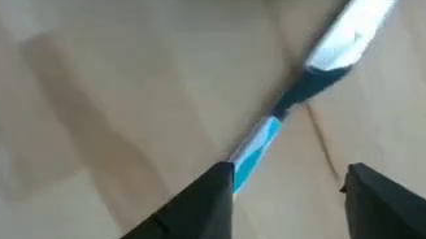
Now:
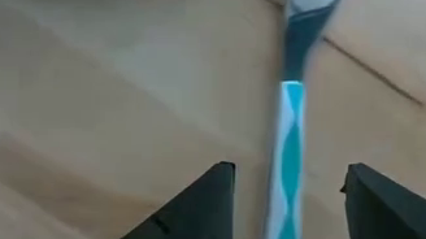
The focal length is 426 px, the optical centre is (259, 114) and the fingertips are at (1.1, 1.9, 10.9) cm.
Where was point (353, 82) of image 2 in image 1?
[305, 142]
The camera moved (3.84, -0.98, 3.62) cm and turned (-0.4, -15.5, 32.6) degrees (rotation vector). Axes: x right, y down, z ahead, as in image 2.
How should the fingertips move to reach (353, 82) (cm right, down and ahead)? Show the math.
Same point in image 1: (305, 142)
Lens distortion: small
With the camera's turn undone = (305, 142) rotated by (0.4, 15.5, -32.6) degrees = (430, 76)
Parallax in x = 430 - 353 = 77 px
Pixels from centre = 430 - 259 = 171 px
Depth = (focal length × move right - pixels from centre × move ahead) / parallax = (426 × 3.84 - 171 × 3.62) / 77 = (1635.84 - 619.02) / 77 = 1016.82 / 77 = 13.2 cm
Right of the camera = (x - centre x) × depth / focal length = (353 - 259) × 13.2 / 426 = 2.9 cm
Down from the camera = (y - centre y) × depth / focal length = (82 - 114) × 13.2 / 426 = -1.0 cm
From the fingertips = (right, down, depth) - fingertips = (2.9, -1.0, 13.2) - (1.1, 1.9, 10.9) = (1.8, -2.9, 2.3) cm
Between the fingers? no
